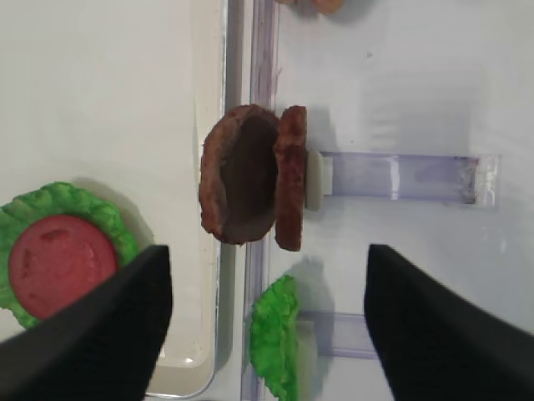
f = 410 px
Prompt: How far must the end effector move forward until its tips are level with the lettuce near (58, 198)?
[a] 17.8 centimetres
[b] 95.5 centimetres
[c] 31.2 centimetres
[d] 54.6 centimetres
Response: a

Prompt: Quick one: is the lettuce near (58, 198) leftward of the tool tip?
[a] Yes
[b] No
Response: a

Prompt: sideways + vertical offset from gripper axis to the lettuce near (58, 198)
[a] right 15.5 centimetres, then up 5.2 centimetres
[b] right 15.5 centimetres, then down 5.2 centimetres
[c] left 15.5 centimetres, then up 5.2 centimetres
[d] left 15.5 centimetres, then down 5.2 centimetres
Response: d

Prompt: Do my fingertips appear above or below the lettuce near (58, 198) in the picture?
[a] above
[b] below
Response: b

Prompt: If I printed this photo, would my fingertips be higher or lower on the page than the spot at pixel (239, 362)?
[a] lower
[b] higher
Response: b

